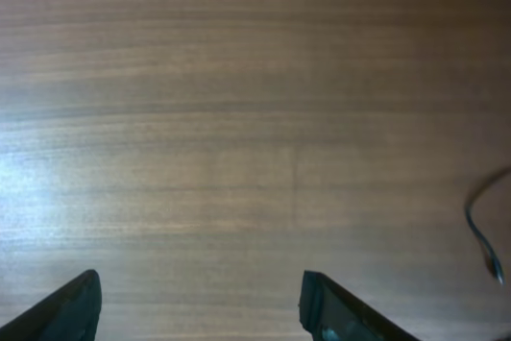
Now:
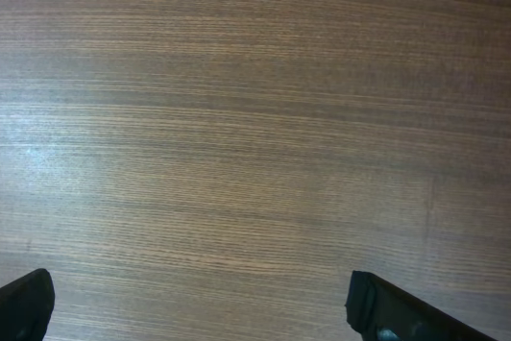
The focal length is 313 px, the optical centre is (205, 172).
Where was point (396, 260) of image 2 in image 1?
[276, 209]
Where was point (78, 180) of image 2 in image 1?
[31, 178]
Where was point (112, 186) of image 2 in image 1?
[59, 180]
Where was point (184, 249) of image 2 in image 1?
[117, 221]
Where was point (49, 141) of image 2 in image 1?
[7, 151]
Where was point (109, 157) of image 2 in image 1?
[54, 158]
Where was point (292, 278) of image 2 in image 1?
[201, 232]
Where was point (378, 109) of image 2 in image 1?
[251, 102]
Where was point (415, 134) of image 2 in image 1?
[278, 116]
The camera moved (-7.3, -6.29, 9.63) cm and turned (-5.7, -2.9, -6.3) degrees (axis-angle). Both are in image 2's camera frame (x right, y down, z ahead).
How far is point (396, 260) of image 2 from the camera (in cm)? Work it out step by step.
Same point in image 1: (276, 209)
Lens distortion: small
Without the rotation = (276, 209) rotated by (5.7, 2.9, 6.3) degrees = (289, 186)
Shift in x = 289 - 396 = -107 px
Pixels from centre = 289 - 205 = 84 px
Depth = (focal length × move right - pixels from centre × move ahead) / shift = (313 × (-7.3) - 84 × 9.63) / (-107) = (-2284.9 - 808.92) / (-107) = -3093.82 / (-107) = 28.9 cm
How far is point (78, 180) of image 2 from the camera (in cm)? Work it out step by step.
Same point in image 1: (31, 178)
Lens distortion: small
Without the rotation = (31, 178) rotated by (5.7, 2.9, 6.3) degrees = (52, 129)
Shift in y = 129 - 180 = -51 px
Pixels from centre = 129 - 172 = -43 px
Depth = (focal length × move down - pixels from centre × move ahead) / shift = (313 × (-6.29) - (-43) × 9.63) / (-51) = (-1968.77 - (-414.09)) / (-51) = -1554.68 / (-51) = 30.5 cm
